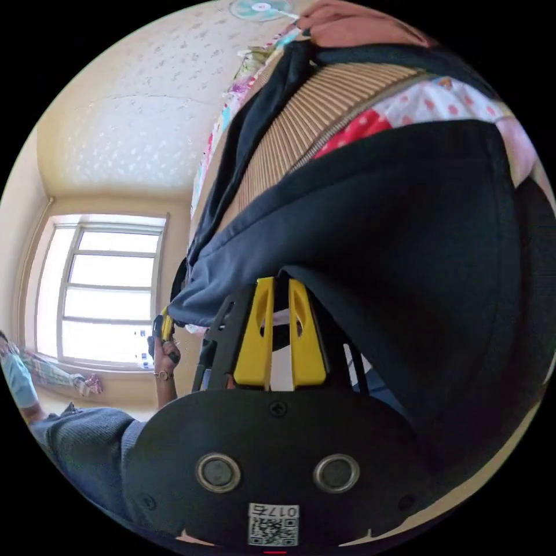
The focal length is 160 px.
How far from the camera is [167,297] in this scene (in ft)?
5.221
